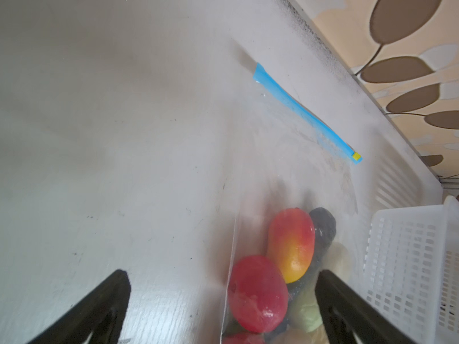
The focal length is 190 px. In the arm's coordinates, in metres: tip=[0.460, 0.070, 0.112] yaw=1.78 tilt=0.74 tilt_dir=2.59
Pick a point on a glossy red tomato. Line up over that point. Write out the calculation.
Glossy red tomato: at (257, 288)
Spot straight below the gripper: (165, 236)
Error right in the image ≈ 0.070 m
Error up in the image ≈ -0.045 m
Image right, in the arm's axes = (cos(yaw), sin(yaw)) = (cos(1.78), sin(1.78)) = (-0.208, 0.978)
Image up, in the arm's axes = (-sin(yaw), cos(yaw)) = (-0.978, -0.208)
Move = error right × image right + error up × image up = 0.070 × (-0.208, 0.978) + (-0.045) × (-0.978, -0.208) = (0.029, 0.078) m
New position = tip + move = (0.460, 0.070) + (0.029, 0.078) = (0.489, 0.148) m
Distance to move = √(0.029² + 0.078²) = 0.083 m
Lined up to begin with (within 0.02 m)? 0.083 ≥ 0.02, so no
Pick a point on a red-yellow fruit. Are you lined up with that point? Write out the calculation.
Red-yellow fruit: at (291, 237)
Spot straight below the gripper: (165, 236)
Error right in the image ≈ 0.124 m
Error up in the image ≈ -0.010 m
Image right, in the arm's axes = (cos(yaw), sin(yaw)) = (cos(1.78), sin(1.78)) = (-0.208, 0.978)
Image up, in the arm's axes = (-sin(yaw), cos(yaw)) = (-0.978, -0.208)
Move = error right × image right + error up × image up = 0.124 × (-0.208, 0.978) + (-0.010) × (-0.978, -0.208) = (-0.016, 0.123) m
New position = tip + move = (0.460, 0.070) + (-0.016, 0.123) = (0.444, 0.193) m
Distance to move = √((-0.016)² + 0.123²) = 0.124 m
Lined up (within 0.02 m)? 0.124 ≥ 0.02, so no
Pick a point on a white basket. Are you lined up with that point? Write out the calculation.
White basket: at (420, 284)
Spot straight below the gripper: (165, 236)
Error right in the image ≈ 0.341 m
Error up in the image ≈ -0.095 m
Image right, in the arm's axes = (cos(yaw), sin(yaw)) = (cos(1.78), sin(1.78)) = (-0.208, 0.978)
Image up, in the arm's axes = (-sin(yaw), cos(yaw)) = (-0.978, -0.208)
Move = error right × image right + error up × image up = 0.341 × (-0.208, 0.978) + (-0.095) × (-0.978, -0.208) = (0.022, 0.353) m
New position = tip + move = (0.460, 0.070) + (0.022, 0.353) = (0.482, 0.423) m
Distance to move = √(0.022² + 0.353²) = 0.354 m
Lined up (within 0.02 m)? 0.354 ≥ 0.02, so no
